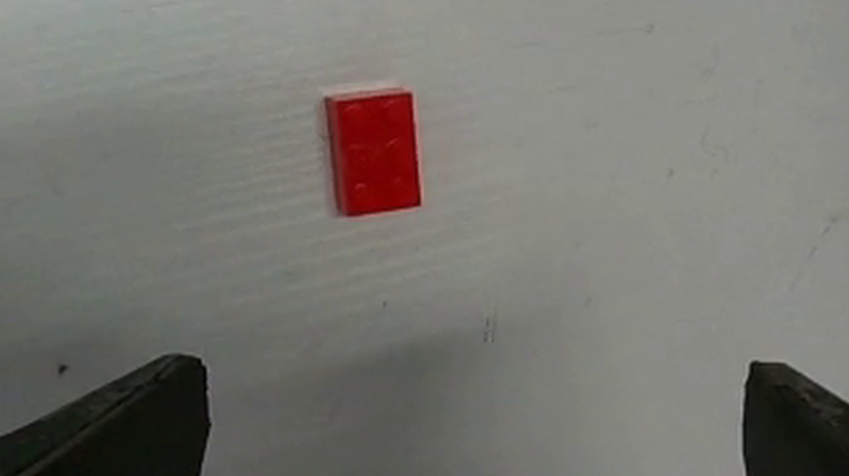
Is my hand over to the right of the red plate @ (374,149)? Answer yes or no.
yes
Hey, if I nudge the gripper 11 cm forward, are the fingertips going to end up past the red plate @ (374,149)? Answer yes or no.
yes
